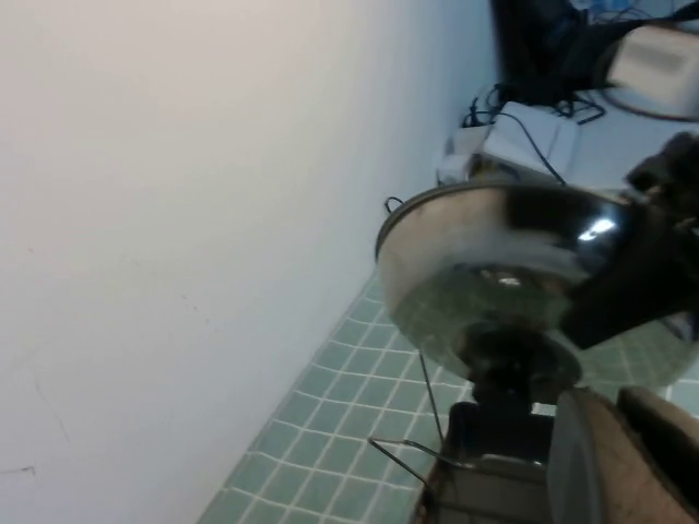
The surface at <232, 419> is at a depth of 28.0 in.
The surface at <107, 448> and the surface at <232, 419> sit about 6.7 in from each other.
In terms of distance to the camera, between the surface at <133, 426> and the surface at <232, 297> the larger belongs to the surface at <232, 297>.
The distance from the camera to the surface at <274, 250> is 29.2 in.
